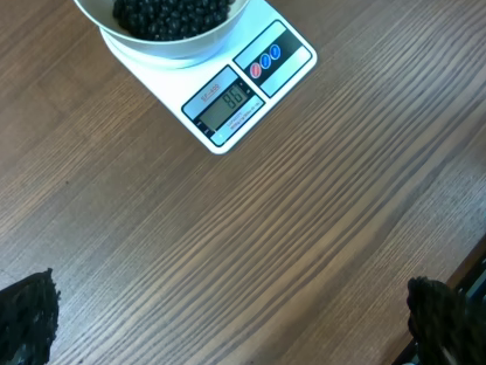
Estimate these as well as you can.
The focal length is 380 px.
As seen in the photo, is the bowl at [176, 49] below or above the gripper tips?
In the photo, the bowl at [176, 49] is above the gripper tips.
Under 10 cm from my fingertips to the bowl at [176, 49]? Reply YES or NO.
NO.
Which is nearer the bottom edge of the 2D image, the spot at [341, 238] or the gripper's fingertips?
The gripper's fingertips are closer to the bottom edge than the spot at [341, 238].
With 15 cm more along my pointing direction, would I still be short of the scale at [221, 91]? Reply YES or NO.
YES.
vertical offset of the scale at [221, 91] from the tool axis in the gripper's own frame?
Go 1.2 in down.
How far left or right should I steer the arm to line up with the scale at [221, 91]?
0.8 in left, more or less.
